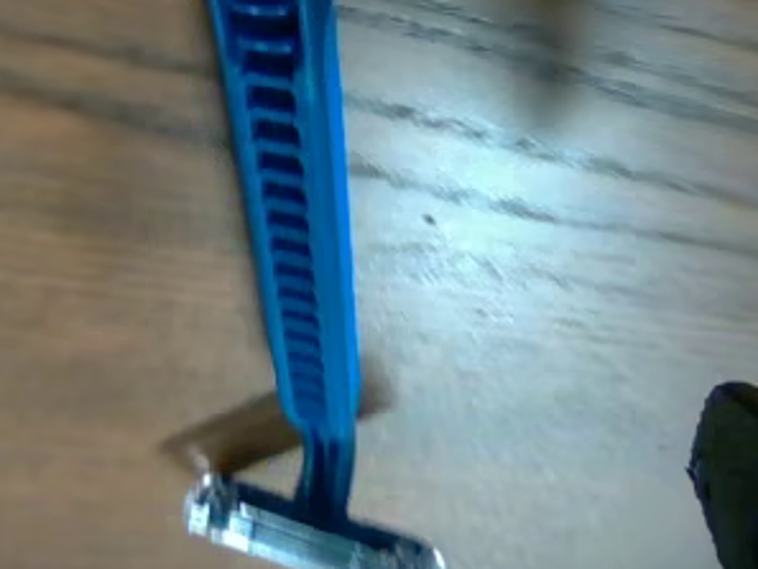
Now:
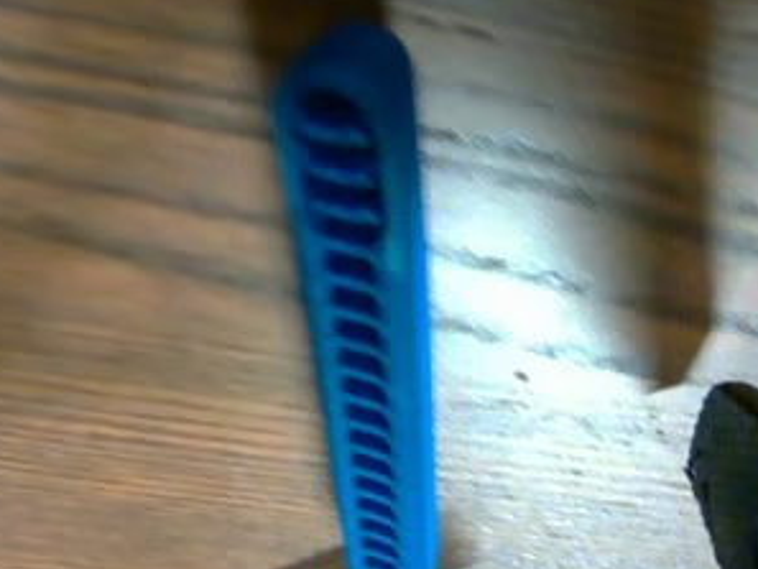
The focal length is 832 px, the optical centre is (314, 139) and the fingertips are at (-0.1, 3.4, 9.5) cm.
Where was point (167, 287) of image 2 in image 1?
[109, 137]
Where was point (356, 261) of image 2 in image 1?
[278, 93]
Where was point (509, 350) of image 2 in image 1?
[418, 195]
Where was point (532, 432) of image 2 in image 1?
[441, 274]
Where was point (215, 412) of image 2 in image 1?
[155, 262]
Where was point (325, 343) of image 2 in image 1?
[251, 176]
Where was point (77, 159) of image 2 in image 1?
[27, 12]
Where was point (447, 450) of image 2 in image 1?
[366, 294]
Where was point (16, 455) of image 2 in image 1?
out of view
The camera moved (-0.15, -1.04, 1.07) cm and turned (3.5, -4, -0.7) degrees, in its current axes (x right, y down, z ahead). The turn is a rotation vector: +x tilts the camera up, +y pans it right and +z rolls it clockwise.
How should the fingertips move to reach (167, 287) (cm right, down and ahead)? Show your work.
Same point in image 1: (109, 137)
Lens distortion: small
Without the rotation = (109, 137) rotated by (-3.5, 4, 0.7) degrees = (169, 185)
Shift in y = 185 - 287 = -102 px
Pixels from centre = 185 - 139 = 46 px
Depth = (focal length · move down - pixels from centre · move ahead) / shift = (832 · (-1.04) - 46 · 1.07) / (-102) = (-865.28 - 49.22) / (-102) = -914.5 / (-102) = 9.0 cm
Right of the camera = (x - centre x) · depth / focal length = (167 - 314) · 9.0 / 832 = -1.6 cm
Down from the camera = (y - centre y) · depth / focal length = (287 - 139) · 9.0 / 832 = 1.6 cm
From the fingertips = (right, down, depth) - fingertips = (-1.6, 1.6, 9.0) - (-0.1, 3.4, 9.5) = (-1.5, -1.8, -0.5) cm
Would closing now pinch that exact spot? no
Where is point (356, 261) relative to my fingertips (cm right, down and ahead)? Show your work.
Same point in image 1: (278, 93)
Lens distortion: small
Without the rotation = (278, 93) rotated by (-3.5, 4, 0.7) degrees = (336, 144)
Shift in y = 144 - 261 = -117 px
Pixels from centre = 144 - 139 = 5 px
Depth = (focal length · move down - pixels from centre · move ahead) / shift = (832 · (-1.04) - 5 · 1.07) / (-117) = (-865.28 - 5.35) / (-117) = -870.63 / (-117) = 7.4 cm
Right of the camera = (x - centre x) · depth / focal length = (356 - 314) · 7.4 / 832 = 0.4 cm
Down from the camera = (y - centre y) · depth / focal length = (261 - 139) · 7.4 / 832 = 1.1 cm
From the fingertips = (right, down, depth) - fingertips = (0.4, 1.1, 7.4) - (-0.1, 3.4, 9.5) = (0.5, -2.3, -2.1) cm
Would closing now pinch that exact spot? no
